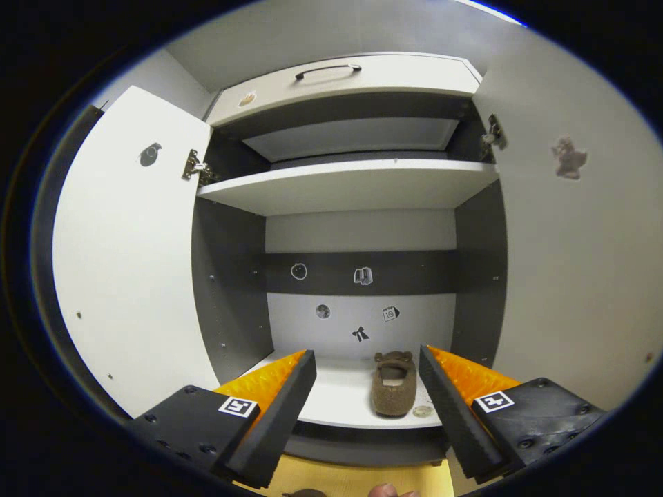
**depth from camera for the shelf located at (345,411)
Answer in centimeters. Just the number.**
30.4

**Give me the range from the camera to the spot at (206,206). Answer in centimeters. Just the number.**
36.9

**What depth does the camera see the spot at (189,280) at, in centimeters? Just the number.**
31.9

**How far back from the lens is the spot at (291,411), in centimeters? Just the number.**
8.1

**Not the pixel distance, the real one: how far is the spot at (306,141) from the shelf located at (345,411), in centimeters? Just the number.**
64.9

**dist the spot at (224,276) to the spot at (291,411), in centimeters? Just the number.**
39.8

